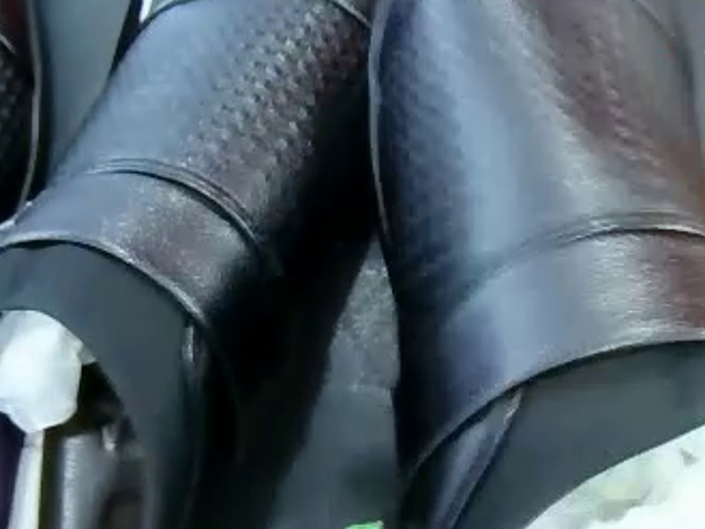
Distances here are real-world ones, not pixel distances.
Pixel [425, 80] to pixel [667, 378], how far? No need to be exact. 0.08 m
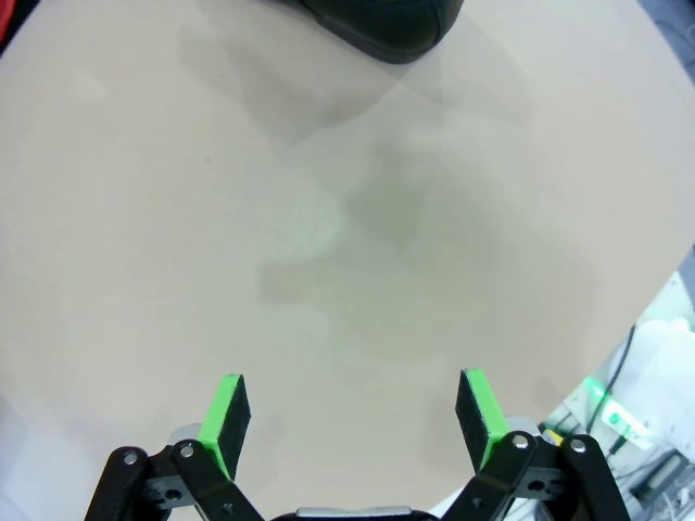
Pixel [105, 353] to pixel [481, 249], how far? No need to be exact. 0.31 m
